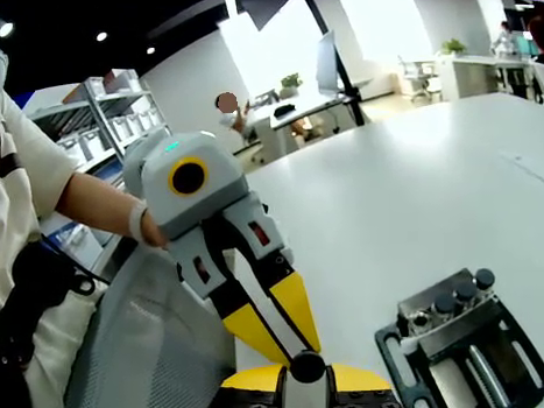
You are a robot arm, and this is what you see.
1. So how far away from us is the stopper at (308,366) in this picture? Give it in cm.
10.9 centimetres
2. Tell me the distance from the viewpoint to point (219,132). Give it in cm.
412.0 centimetres
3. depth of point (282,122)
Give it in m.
0.813 metres
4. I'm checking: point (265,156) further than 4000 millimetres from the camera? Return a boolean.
False
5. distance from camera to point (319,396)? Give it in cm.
17.6 centimetres
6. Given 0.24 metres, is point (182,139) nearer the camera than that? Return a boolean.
True
